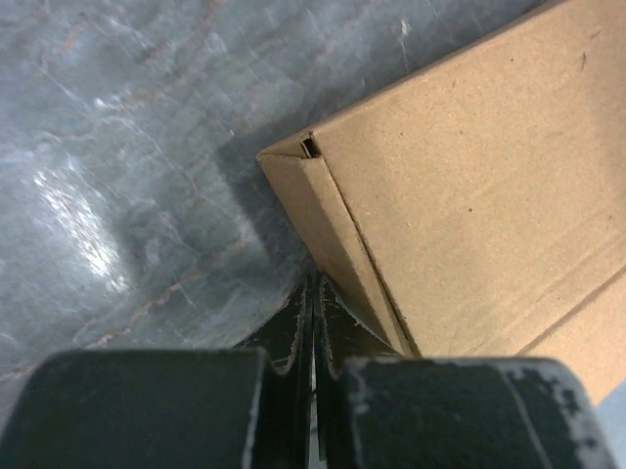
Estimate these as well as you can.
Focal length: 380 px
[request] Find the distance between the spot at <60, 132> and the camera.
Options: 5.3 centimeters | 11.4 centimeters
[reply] 11.4 centimeters
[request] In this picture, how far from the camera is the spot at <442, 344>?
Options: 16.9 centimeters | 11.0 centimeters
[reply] 11.0 centimeters
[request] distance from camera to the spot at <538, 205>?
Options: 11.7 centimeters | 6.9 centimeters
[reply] 11.7 centimeters
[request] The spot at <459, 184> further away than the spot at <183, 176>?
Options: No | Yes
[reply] No
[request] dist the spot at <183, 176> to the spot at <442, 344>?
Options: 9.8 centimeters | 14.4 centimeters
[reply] 9.8 centimeters
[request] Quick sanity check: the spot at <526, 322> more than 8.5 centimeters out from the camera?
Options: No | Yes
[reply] Yes
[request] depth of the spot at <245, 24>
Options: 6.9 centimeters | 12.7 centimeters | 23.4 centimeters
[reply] 12.7 centimeters
